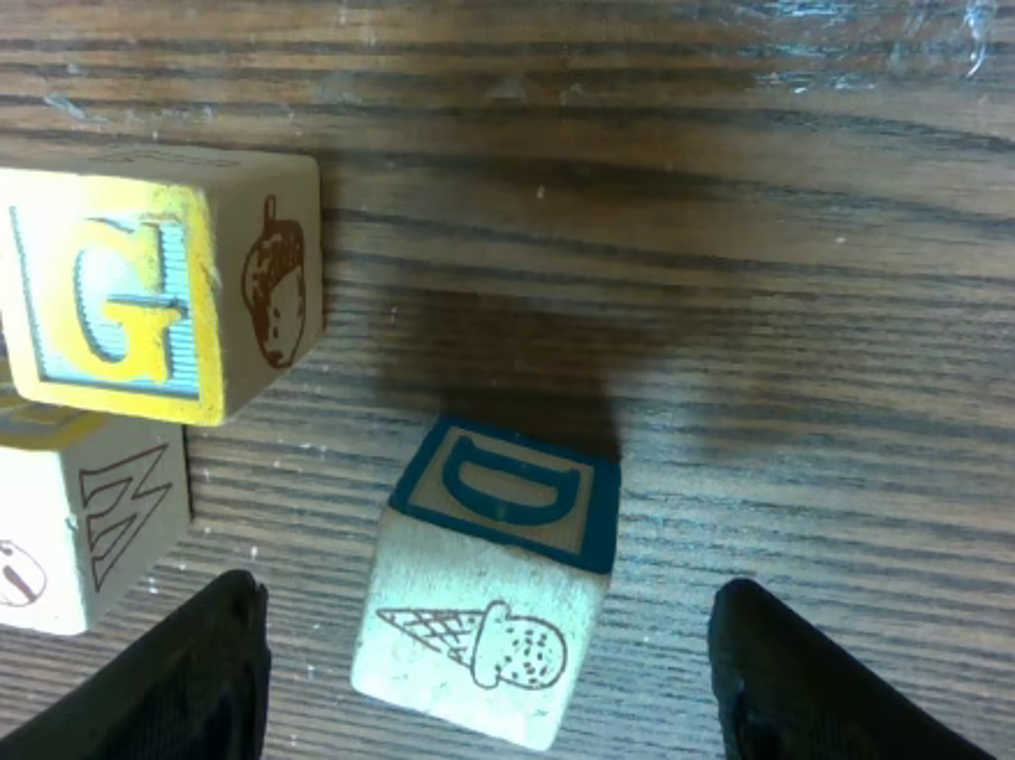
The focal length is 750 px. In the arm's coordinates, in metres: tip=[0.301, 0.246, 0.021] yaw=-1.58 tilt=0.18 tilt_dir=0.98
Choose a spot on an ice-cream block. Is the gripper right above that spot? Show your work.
Ice-cream block: pixel (497, 550)
Spot straight below the gripper: (506, 616)
Offset right in the picture ≈ -0.001 m
Offset up in the picture ≈ 0.009 m
Picture right, in the arm's axes = (cos(yaw), sin(yaw)) = (cos(-1.58), sin(-1.58)) = (-0.009, -1.000)
Picture up, in the arm's axes = (-sin(yaw), cos(yaw)) = (1.000, -0.009)
Move = offset right × picture right + offset up × picture up = -0.001 × (-0.009, -1.000) + 0.009 × (1.000, -0.009) = (0.009, 0.001) m
Goal = tip + move = (0.301, 0.246) + (0.009, 0.001) = (0.310, 0.247) m
Length of the move = √(0.009² + 0.001²) = 0.009 m
Lined up (within 0.02 m)? 0.009 < 0.02, so yes
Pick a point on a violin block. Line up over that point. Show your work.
Violin block: pixel (38, 497)
Spot straight below the gripper: (506, 616)
Offset right in the picture ≈ -0.065 m
Offset up in the picture ≈ 0.009 m
Picture right, in the arm's axes = (cos(yaw), sin(yaw)) = (cos(-1.58), sin(-1.58)) = (-0.009, -1.000)
Picture up, in the arm's axes = (-sin(yaw), cos(yaw)) = (1.000, -0.009)
Move = offset right × picture right + offset up × picture up = -0.065 × (-0.009, -1.000) + 0.009 × (1.000, -0.009) = (0.010, 0.065) m
Goal = tip + move = (0.301, 0.246) + (0.010, 0.065) = (0.311, 0.311) m
Length of the move = √(0.010² + 0.065²) = 0.066 m
Lined up before moving (within 0.02 m)? 0.066 ≥ 0.02, so no
